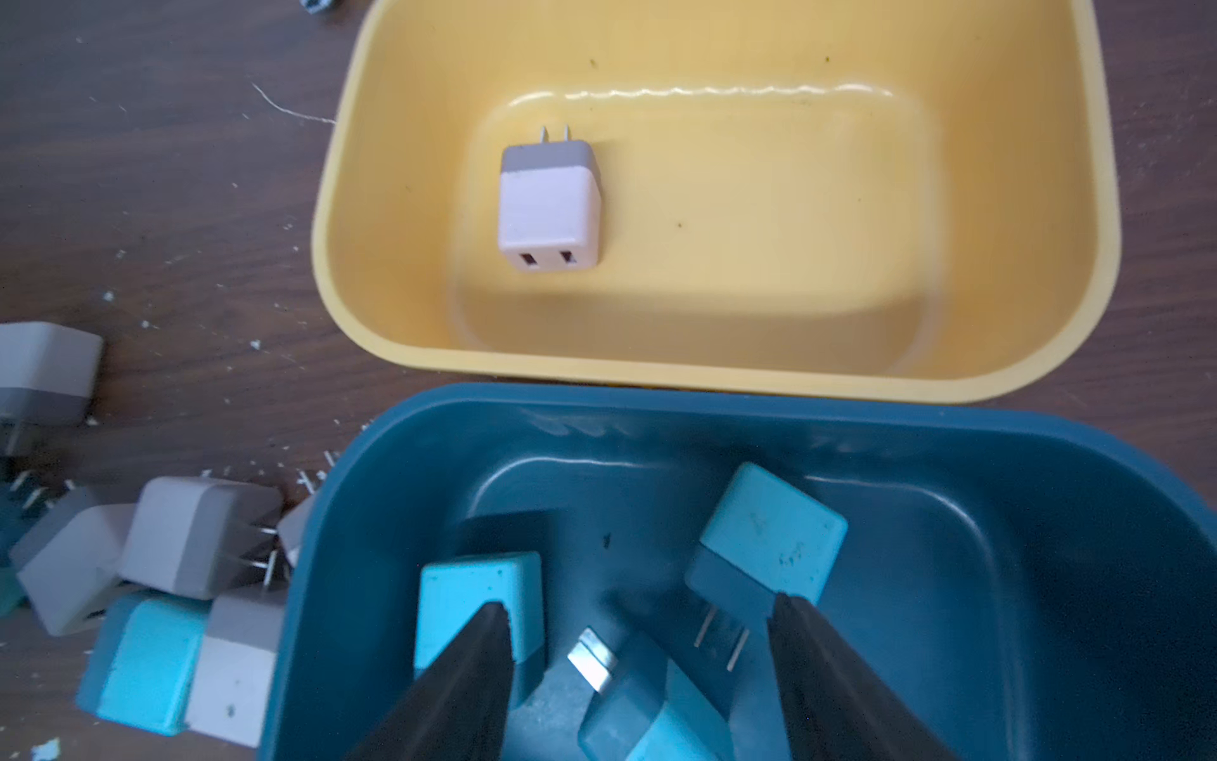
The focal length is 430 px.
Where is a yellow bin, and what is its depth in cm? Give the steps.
Location: (658, 375)
Endpoints: (317, 201), (1119, 201)
Span in the image = 1119 - 317 = 802 px
Real span ≈ 25.6 cm
Distance from the camera = focal length * real span / span in the image = 430 * 25.6 / 802 = 13.7 cm
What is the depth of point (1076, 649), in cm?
13.6
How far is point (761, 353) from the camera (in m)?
0.19
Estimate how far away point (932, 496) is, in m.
0.17
